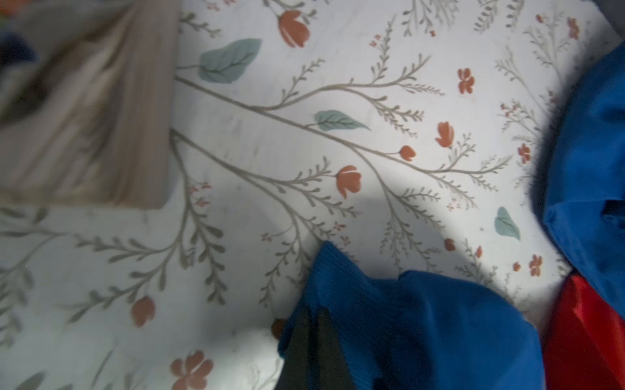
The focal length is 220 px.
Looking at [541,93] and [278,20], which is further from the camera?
[541,93]

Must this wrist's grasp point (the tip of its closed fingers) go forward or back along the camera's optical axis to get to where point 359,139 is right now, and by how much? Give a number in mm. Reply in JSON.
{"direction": "forward", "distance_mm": 22}

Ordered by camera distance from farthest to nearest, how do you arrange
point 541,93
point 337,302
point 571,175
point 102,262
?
point 541,93 → point 571,175 → point 337,302 → point 102,262

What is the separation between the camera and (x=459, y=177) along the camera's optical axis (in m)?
0.141

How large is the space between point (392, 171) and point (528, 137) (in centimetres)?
13.0

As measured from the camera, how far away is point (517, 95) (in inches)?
6.38

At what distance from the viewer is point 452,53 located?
14.1 centimetres

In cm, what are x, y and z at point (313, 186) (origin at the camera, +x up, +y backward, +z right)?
(0.4, -10.8, 0.1)

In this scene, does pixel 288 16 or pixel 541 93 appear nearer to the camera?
pixel 288 16

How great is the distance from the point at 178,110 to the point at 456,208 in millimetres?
161

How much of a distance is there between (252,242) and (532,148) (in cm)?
21.4

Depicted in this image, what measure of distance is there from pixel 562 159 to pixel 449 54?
0.109 m

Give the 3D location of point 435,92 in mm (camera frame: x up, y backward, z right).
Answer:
(59, -135, 77)

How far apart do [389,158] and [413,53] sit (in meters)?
0.062

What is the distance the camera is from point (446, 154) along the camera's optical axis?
0.452 feet

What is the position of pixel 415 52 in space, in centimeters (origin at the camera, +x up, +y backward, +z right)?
(7.9, -13.1, 6.2)

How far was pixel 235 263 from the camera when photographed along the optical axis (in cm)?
9.5

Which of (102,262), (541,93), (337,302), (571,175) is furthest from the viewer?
(541,93)

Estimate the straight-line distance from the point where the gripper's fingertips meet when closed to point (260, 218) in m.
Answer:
0.047

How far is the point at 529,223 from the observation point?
0.541ft

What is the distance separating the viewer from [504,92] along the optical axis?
0.517 feet

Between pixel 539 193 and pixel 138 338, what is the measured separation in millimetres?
264

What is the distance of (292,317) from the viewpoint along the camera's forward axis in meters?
0.102

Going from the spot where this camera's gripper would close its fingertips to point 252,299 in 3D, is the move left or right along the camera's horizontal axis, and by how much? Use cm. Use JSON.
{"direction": "left", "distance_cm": 2.7}

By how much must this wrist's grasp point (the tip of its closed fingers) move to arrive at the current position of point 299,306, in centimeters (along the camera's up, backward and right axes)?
(0.1, -0.6, -0.6)

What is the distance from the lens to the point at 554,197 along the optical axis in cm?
15.0

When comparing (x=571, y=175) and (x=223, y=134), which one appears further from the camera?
(x=571, y=175)
